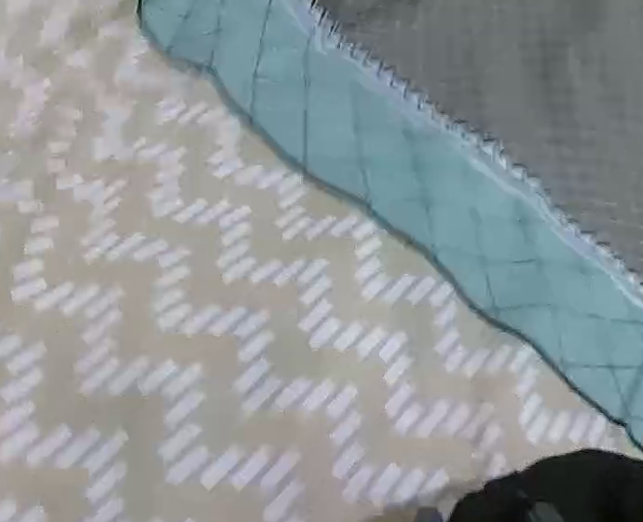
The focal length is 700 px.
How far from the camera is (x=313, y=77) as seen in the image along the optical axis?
0.339 metres

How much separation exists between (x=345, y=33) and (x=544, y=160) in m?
0.127

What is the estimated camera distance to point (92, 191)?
256 millimetres

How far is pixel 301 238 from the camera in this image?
0.886 ft

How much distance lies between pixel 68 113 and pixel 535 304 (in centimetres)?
21.2

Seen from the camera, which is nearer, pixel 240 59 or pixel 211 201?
pixel 211 201

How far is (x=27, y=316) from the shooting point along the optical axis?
21.1 centimetres

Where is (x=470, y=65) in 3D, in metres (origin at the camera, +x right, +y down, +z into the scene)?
(0.077, -0.109, 0.370)

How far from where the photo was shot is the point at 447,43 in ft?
1.225

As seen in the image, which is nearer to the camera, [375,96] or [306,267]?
[306,267]

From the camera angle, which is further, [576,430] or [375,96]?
[375,96]

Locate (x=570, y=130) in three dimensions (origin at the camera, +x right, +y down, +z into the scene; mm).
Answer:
(131, -73, 358)

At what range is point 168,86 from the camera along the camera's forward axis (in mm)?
310

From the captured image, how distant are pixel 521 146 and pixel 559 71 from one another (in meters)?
0.067

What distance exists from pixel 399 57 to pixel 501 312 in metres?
0.163

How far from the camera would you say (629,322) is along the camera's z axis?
288mm

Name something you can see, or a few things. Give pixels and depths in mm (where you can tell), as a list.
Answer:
- black pants [626, 501]
- beige zigzag bedspread [39, 245]: 230 mm

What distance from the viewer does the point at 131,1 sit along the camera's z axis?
13.15 inches
